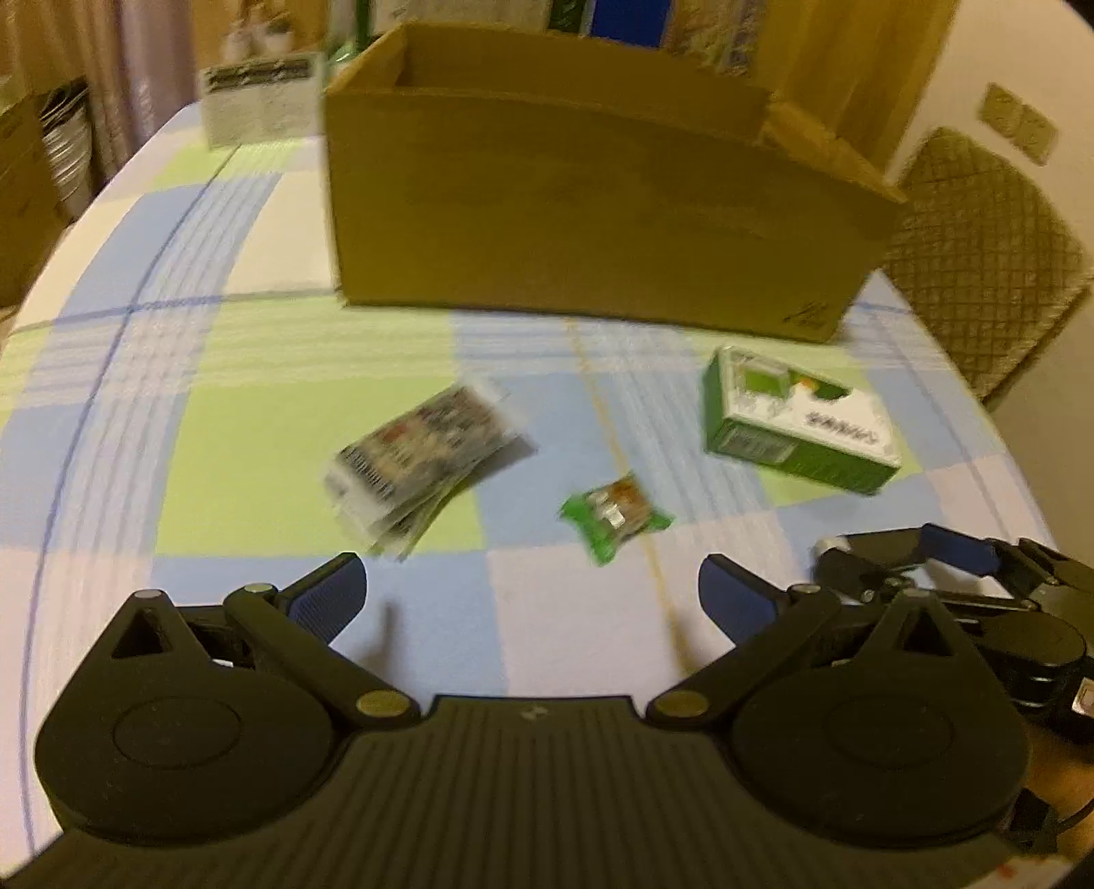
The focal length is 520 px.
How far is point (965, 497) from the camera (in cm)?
27.2
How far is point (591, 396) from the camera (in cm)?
26.8
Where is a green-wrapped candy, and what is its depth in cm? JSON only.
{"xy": [611, 515], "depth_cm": 21.3}
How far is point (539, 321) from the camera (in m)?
0.299
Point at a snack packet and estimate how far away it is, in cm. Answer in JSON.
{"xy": [424, 466], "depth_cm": 19.9}
